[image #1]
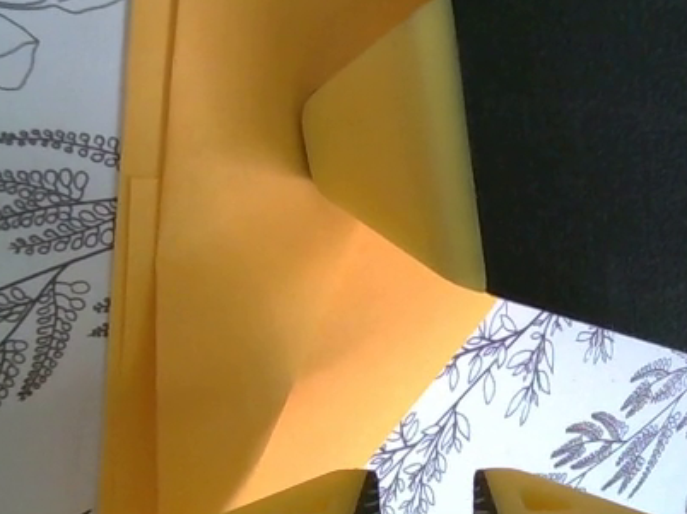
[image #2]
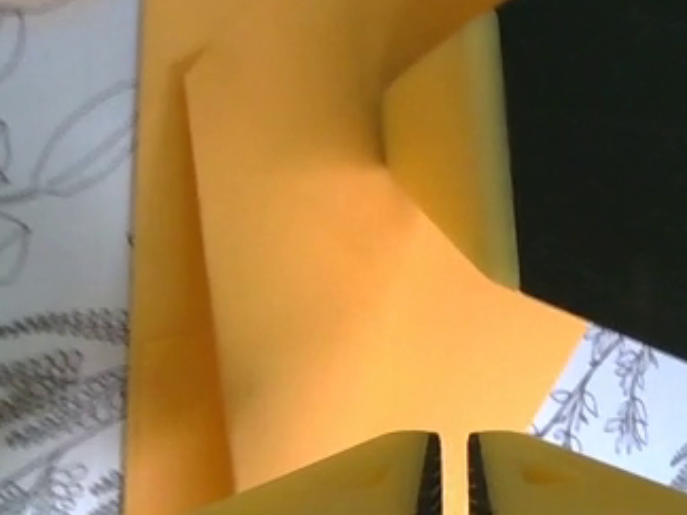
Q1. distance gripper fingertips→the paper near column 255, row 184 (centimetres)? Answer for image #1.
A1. 5.3 centimeters

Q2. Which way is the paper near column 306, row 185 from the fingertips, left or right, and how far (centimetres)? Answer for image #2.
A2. 2.3 centimeters left

